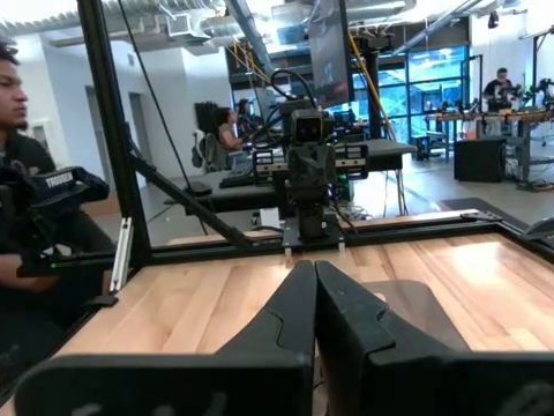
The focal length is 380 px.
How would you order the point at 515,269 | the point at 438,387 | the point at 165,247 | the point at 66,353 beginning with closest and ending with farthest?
the point at 438,387 < the point at 66,353 < the point at 515,269 < the point at 165,247

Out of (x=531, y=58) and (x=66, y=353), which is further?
(x=531, y=58)

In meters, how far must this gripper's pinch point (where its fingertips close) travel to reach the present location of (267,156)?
0.517

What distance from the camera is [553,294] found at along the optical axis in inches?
19.39

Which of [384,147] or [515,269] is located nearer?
[515,269]

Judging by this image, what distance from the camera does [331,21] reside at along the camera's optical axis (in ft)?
4.388

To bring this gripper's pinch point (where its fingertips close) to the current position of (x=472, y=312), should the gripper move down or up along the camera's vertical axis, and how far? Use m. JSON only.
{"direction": "down", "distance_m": 0.115}

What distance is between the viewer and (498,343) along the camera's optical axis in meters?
0.407

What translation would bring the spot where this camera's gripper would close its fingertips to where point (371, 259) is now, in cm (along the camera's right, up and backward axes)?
(16.1, -7.6, -57.9)

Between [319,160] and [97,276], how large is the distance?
56.8 centimetres

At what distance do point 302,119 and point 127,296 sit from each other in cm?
42.9

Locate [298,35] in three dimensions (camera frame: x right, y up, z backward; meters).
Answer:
(0.286, 2.278, -4.943)

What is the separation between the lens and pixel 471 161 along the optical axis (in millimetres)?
4845

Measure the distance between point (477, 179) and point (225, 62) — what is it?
12.162 ft

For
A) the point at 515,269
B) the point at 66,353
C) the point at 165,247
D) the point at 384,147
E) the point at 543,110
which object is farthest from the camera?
the point at 543,110

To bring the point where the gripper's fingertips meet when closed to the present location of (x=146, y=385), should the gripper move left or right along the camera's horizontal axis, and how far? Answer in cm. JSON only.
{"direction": "left", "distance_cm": 2.5}

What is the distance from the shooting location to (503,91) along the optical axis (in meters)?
4.414

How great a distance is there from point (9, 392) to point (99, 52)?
0.574m

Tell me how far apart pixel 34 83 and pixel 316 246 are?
5.088 metres

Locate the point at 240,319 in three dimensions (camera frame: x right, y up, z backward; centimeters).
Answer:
(-5.1, -15.8, -53.4)

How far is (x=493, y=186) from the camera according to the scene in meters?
4.625

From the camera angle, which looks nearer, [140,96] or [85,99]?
[140,96]

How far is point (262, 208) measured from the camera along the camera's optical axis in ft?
4.023

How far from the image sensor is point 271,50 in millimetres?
5029

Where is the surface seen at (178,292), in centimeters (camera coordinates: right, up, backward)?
(-16.9, -14.6, -64.7)

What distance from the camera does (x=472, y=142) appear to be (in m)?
4.770

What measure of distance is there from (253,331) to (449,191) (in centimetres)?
511.8
